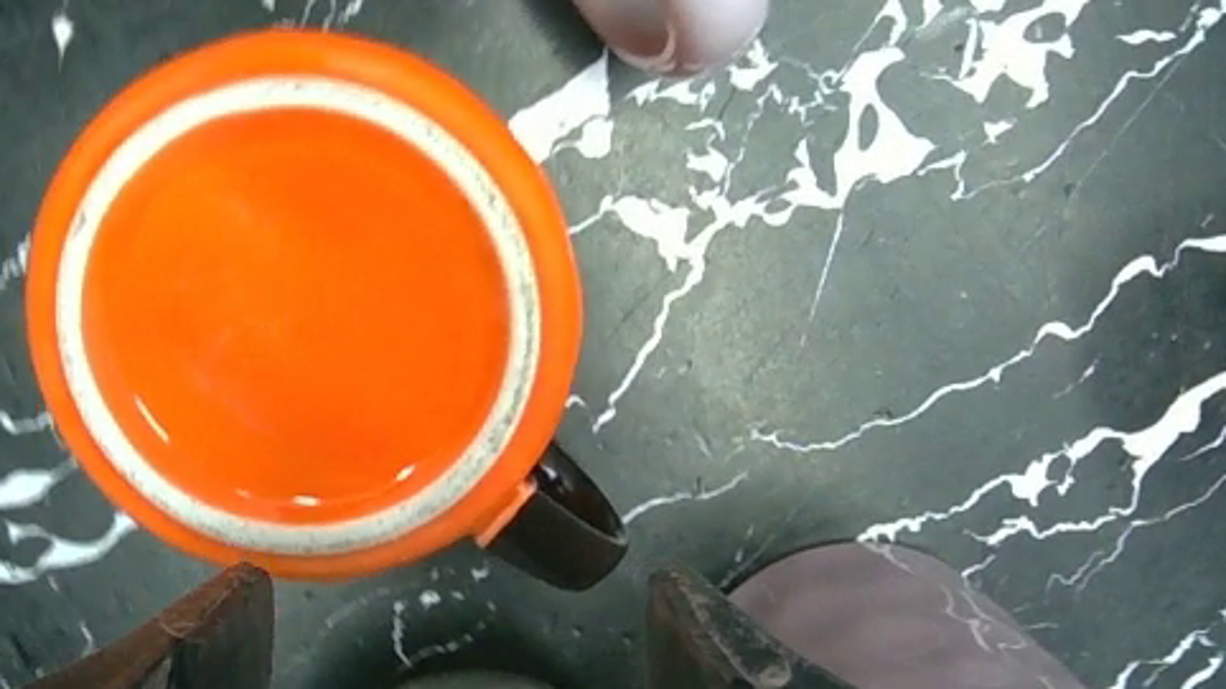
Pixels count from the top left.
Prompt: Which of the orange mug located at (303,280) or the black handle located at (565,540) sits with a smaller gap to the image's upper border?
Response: the orange mug

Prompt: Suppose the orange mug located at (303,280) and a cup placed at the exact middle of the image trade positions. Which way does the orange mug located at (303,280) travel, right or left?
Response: right

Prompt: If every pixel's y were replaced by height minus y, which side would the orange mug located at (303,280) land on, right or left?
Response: left

